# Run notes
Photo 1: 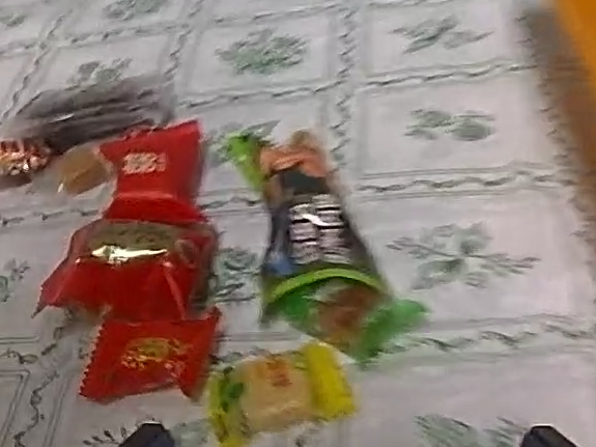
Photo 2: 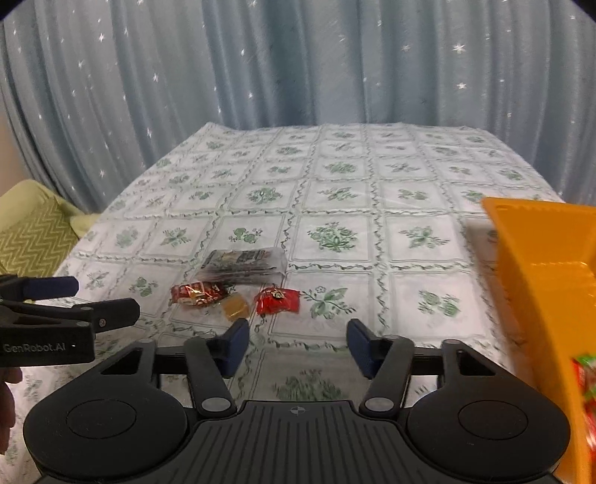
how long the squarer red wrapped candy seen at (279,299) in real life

1.5 inches

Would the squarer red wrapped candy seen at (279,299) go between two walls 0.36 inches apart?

No

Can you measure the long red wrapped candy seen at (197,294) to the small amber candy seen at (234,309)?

1.6 inches

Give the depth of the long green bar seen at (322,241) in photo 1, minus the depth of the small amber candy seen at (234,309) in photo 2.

1.9 inches

